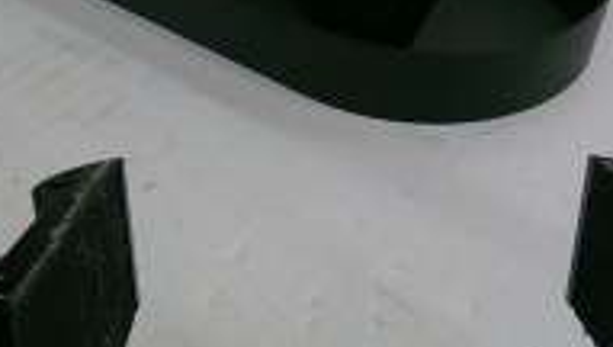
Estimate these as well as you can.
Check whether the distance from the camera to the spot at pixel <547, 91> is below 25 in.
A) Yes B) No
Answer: A) Yes
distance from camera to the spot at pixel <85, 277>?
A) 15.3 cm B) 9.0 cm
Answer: B) 9.0 cm
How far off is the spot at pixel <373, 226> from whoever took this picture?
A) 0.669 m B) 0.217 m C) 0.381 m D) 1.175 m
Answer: B) 0.217 m
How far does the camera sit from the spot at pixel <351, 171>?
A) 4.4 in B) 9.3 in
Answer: B) 9.3 in
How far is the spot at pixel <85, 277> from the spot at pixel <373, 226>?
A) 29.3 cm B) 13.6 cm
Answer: B) 13.6 cm
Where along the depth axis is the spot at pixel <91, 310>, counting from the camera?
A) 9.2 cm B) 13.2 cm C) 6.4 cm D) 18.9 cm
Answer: A) 9.2 cm
